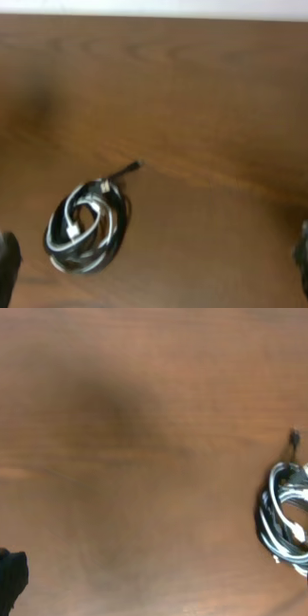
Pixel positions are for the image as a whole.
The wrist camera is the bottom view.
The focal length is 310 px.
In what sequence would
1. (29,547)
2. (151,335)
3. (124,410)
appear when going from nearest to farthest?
(29,547) < (124,410) < (151,335)

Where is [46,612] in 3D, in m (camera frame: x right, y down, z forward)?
(-0.107, 0.151, 0.314)

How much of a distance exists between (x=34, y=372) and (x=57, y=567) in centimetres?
23.9

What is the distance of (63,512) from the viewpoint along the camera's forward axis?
1.133 feet

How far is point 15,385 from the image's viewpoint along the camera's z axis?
0.386 metres

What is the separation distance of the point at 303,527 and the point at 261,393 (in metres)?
0.186

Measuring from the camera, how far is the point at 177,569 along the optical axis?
339 millimetres

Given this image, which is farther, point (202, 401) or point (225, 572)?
point (202, 401)

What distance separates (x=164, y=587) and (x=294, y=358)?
0.368 meters

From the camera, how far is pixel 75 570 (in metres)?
0.328

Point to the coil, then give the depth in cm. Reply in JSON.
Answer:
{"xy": [302, 515], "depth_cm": 37.2}

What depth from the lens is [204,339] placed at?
438mm

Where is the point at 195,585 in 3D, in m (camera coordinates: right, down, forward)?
(0.046, 0.135, 0.336)

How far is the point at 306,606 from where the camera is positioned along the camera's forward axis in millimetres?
340

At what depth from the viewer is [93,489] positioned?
0.356 meters

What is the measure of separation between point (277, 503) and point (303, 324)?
30.4 cm

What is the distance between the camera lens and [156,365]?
0.417m

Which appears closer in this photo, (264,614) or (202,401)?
(264,614)
